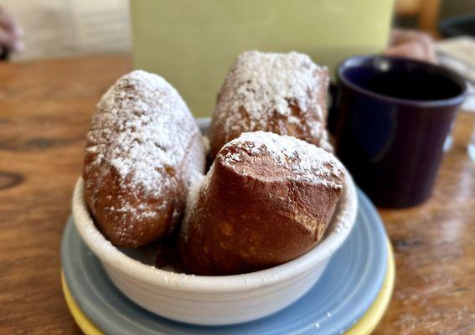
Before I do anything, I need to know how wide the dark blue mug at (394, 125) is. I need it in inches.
3.7
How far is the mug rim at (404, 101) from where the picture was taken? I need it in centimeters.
44.3
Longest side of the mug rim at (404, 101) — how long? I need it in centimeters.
8.3
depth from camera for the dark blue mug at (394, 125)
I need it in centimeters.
45.2
